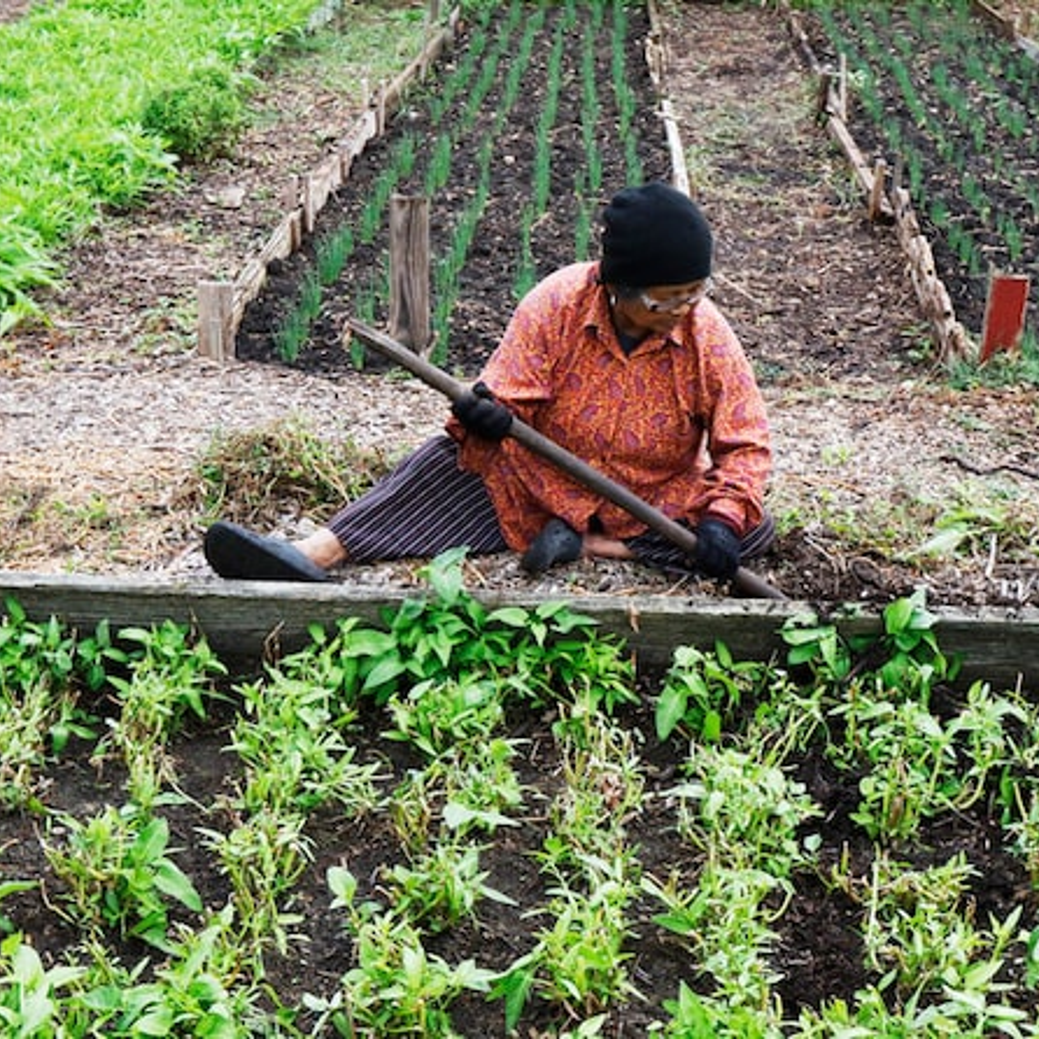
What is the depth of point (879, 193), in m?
7.53
